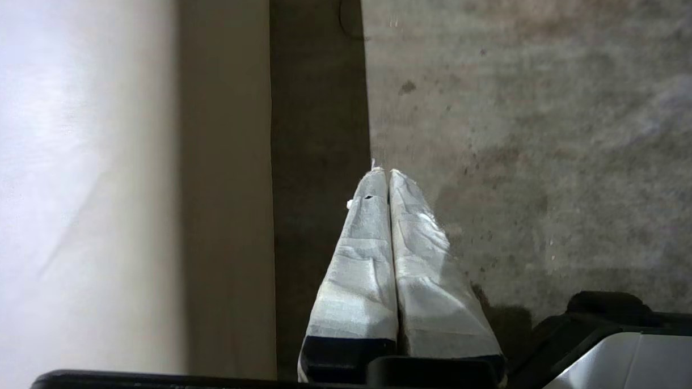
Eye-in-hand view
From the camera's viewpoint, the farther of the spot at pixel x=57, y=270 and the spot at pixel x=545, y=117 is the spot at pixel x=545, y=117.
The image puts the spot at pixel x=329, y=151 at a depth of 613 mm.
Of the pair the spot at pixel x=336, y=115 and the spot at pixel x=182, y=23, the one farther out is the spot at pixel x=336, y=115.
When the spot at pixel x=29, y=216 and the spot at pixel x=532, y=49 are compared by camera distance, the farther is the spot at pixel x=532, y=49.
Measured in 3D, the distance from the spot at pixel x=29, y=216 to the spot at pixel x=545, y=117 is 650 mm.
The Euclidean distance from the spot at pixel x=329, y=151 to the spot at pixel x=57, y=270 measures 464 mm.
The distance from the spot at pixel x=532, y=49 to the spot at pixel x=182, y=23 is 581 mm.
